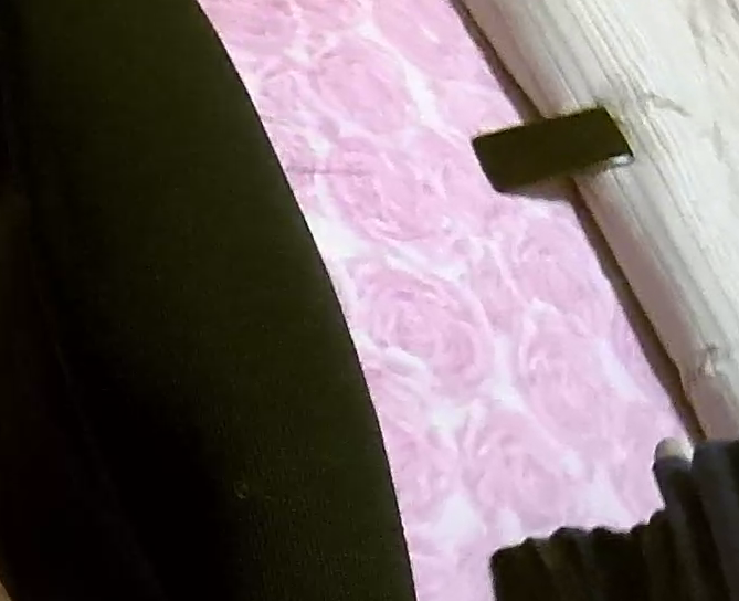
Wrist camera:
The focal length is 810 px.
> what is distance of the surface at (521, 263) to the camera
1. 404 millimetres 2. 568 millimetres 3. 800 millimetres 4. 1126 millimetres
3.
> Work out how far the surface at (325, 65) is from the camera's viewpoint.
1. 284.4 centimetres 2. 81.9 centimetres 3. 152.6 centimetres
2.
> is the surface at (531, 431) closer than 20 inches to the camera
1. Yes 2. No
2.
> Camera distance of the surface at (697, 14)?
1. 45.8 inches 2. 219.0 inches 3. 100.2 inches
1.
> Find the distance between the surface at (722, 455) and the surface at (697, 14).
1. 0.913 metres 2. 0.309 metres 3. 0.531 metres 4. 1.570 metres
1.
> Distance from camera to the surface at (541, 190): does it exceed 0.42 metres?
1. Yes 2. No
1.
